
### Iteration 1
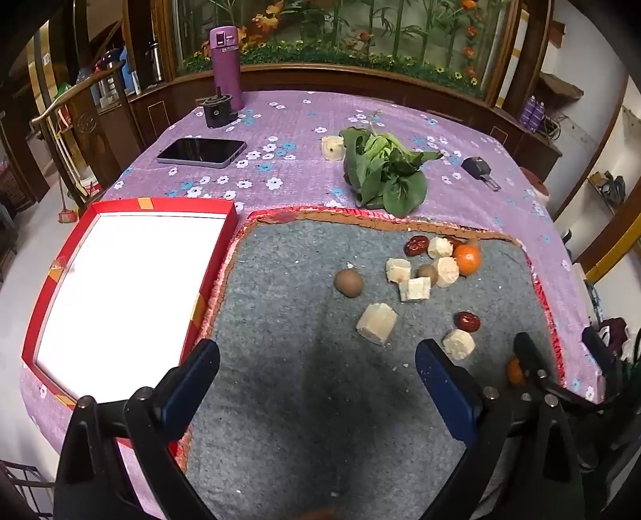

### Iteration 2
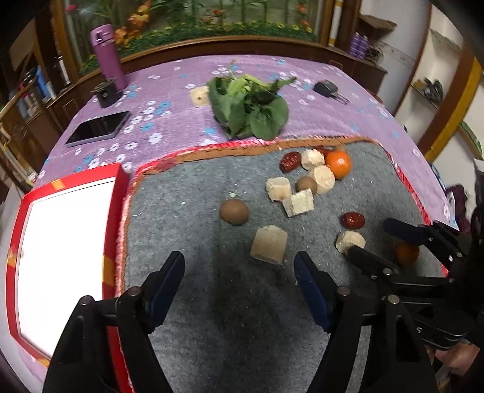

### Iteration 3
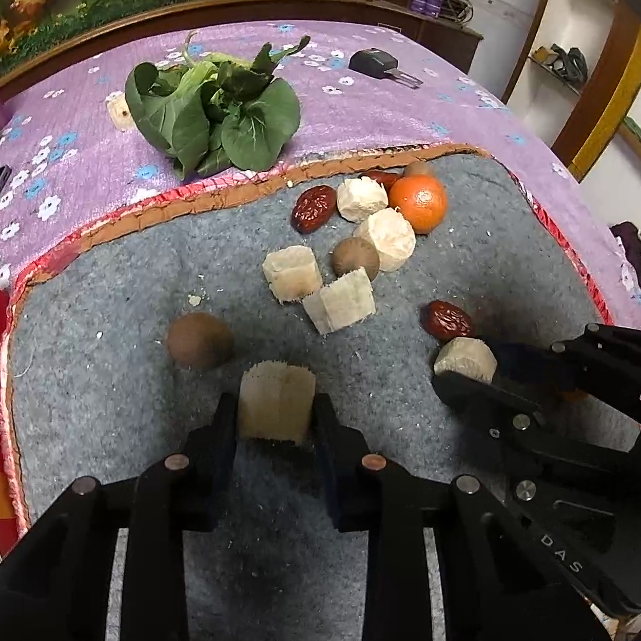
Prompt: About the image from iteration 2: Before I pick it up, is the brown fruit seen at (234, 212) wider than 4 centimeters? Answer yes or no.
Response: No.

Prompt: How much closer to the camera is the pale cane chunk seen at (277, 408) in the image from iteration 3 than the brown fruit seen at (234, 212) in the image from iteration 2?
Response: 6.0 centimeters.

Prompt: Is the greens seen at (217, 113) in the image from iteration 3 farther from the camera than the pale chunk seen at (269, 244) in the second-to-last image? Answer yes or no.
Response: Yes.

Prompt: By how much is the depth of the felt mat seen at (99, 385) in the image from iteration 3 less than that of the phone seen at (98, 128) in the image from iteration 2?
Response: 13.7 centimeters.

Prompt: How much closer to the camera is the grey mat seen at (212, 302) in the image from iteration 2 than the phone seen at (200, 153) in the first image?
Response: 20.7 centimeters.

